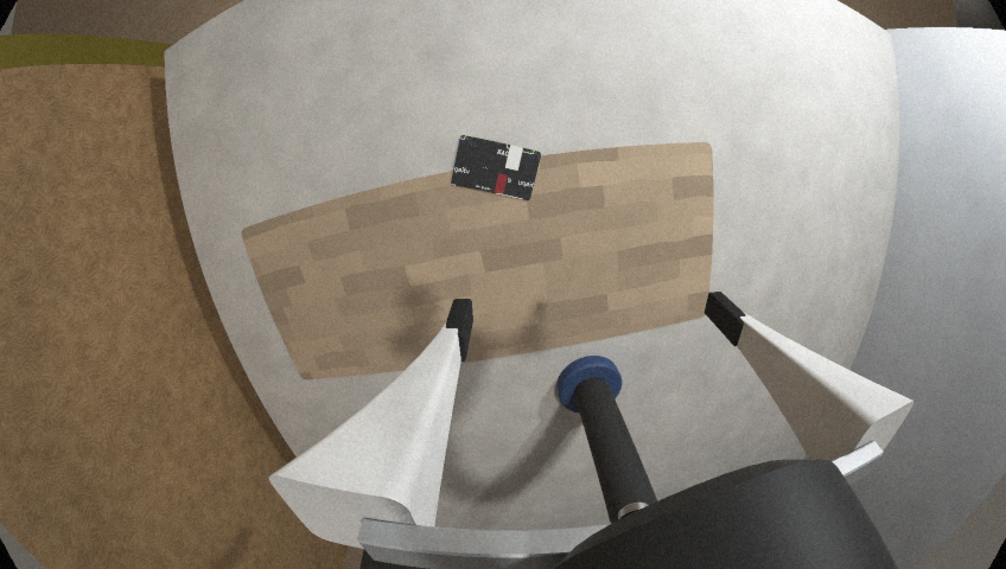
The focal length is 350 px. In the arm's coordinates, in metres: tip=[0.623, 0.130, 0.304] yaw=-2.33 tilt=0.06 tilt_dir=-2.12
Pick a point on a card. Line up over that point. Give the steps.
Card: pixel (495, 167)
Going straight down, the gripper lands at: (531, 203)
Gap right in the image ≈ -0.037 m
Gap up in the image ≈ 0.039 m
Image right, in the arm's axes = (cos(yaw), sin(yaw)) = (cos(-2.33), sin(-2.33)) = (-0.688, -0.725)
Image up, in the arm's axes = (-sin(yaw), cos(yaw)) = (0.725, -0.688)
Move = gap right × image right + gap up × image up = -0.037 × (-0.688, -0.725) + 0.039 × (0.725, -0.688) = (0.054, 0.000) m
New position = tip + move = (0.623, 0.130) + (0.054, 0.000) = (0.677, 0.130) m
Length of the move = √(0.054² + 0.000²) = 0.054 m
Lined up before moving (within 0.02 m)? 0.054 ≥ 0.02, so no
